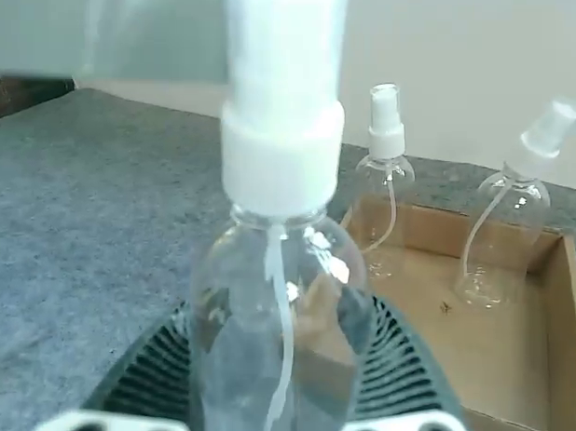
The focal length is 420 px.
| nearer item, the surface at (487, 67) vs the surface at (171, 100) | the surface at (487, 67) |
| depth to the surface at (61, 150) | 53.3 centimetres |
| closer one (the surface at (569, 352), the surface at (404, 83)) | the surface at (569, 352) |
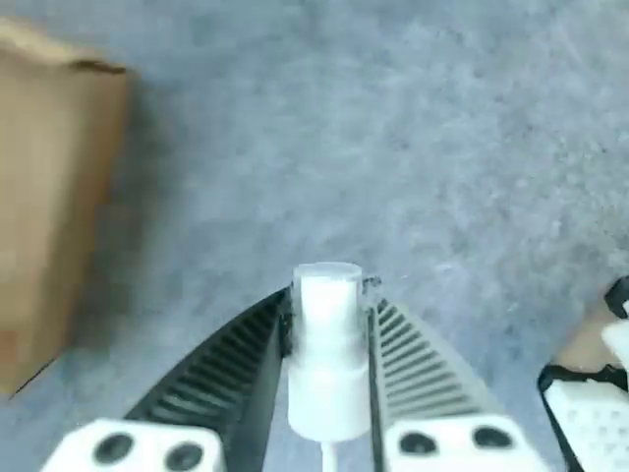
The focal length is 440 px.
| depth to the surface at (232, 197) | 19.9 centimetres |
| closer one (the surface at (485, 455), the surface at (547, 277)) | the surface at (485, 455) |
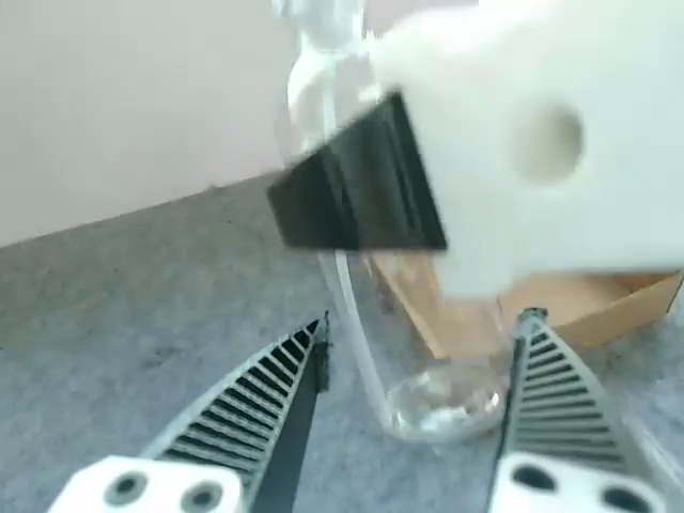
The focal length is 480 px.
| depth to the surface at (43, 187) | 45.5 centimetres |
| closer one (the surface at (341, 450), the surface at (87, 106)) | the surface at (341, 450) |
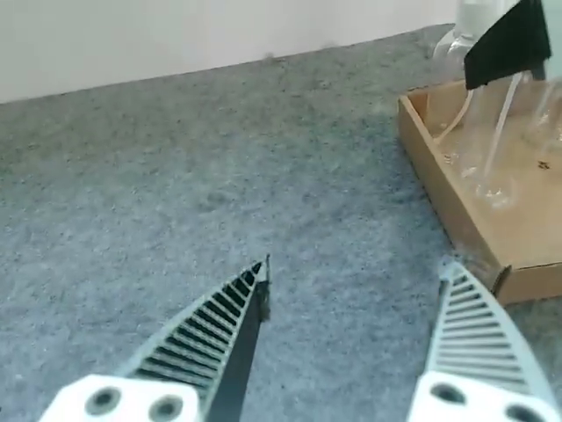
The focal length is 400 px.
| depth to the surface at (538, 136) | 28.9 centimetres |
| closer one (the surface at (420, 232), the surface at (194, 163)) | the surface at (420, 232) |
